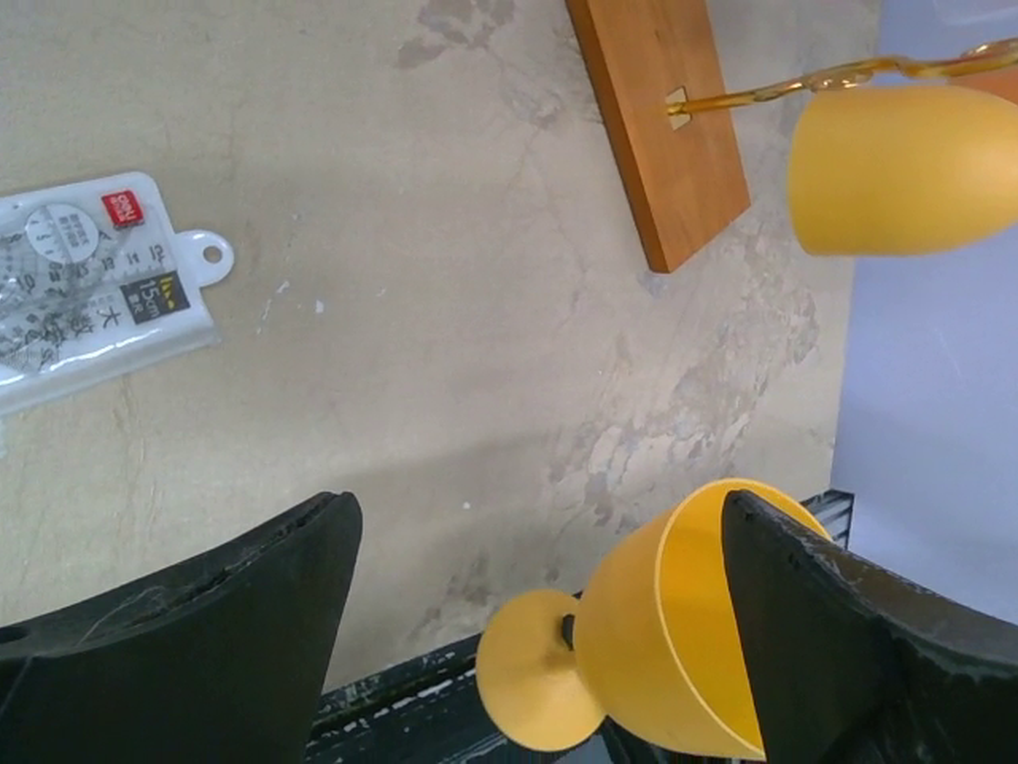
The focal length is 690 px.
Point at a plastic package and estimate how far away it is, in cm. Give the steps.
Position in the image: (45, 279)
Edges: (31, 191), (68, 393)
Size in the image = √((68 - 31)² + (393 - 191)²) = 205 px
Real size ≈ 8.4 cm
Distance from the camera = focal length × real size / size in the image = 690 × 8.4 / 205 = 28.3 cm
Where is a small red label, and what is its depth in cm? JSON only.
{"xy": [120, 202], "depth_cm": 29.2}
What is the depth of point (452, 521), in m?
0.45
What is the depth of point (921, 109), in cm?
29.9
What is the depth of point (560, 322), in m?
0.49
